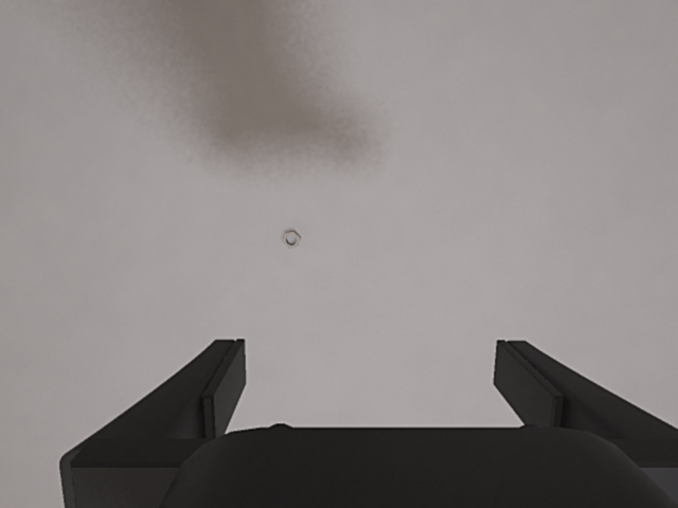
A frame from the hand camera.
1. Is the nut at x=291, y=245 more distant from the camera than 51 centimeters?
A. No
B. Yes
A. No
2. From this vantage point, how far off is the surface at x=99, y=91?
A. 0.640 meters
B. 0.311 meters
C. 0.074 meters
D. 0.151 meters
B. 0.311 meters
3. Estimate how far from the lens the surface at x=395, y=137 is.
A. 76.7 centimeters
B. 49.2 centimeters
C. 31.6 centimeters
C. 31.6 centimeters
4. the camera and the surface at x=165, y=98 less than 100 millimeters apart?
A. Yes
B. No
B. No
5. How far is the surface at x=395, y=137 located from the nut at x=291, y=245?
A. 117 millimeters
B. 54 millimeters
A. 117 millimeters
